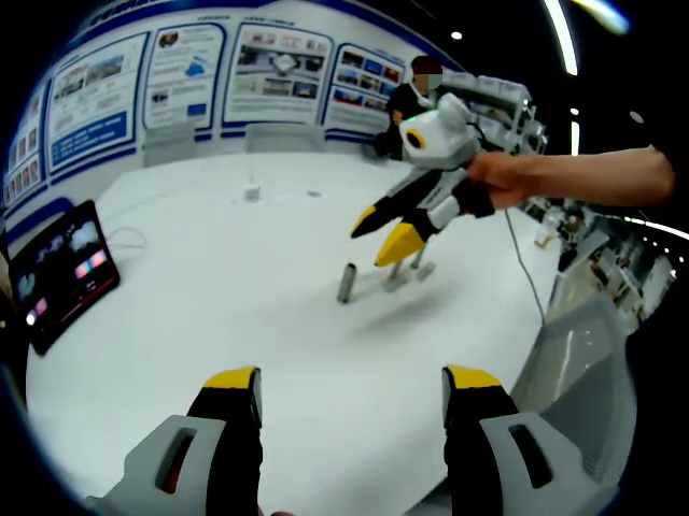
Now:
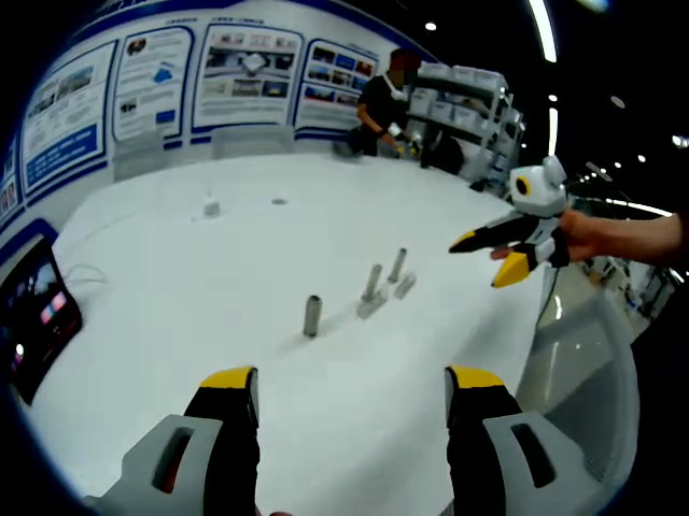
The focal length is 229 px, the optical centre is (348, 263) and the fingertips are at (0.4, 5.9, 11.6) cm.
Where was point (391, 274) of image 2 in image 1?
[413, 261]
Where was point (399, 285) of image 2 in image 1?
[420, 271]
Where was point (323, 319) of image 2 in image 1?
[355, 289]
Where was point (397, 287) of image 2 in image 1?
[418, 272]
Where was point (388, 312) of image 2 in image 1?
[411, 291]
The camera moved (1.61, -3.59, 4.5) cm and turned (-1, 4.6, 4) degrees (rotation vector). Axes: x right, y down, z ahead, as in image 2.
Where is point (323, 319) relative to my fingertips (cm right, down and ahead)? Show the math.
In image 1: (355, 289)
Lens distortion: small
Corrected for the turn = (355, 289) rotated by (1, -4.6, -4) degrees = (338, 285)
Shift in y = 285 - 319 = -34 px
Pixels from centre = 285 - 263 = 22 px
Depth = (focal length · move down - pixels from centre · move ahead) / shift = (229 · (-3.59) - 22 · 4.5) / (-34) = (-822.11 - 99) / (-34) = -921.11 / (-34) = 27.1 cm
Right of the camera ≈ -3.0 cm
Down from the camera ≈ 6.9 cm
From the fingertips = (right, down, depth) - fingertips = (-3.0, 6.9, 27.1) - (0.4, 5.9, 11.6) = (-3.4, 1.0, 15.5) cm
Is that point where the fingertips would close? no
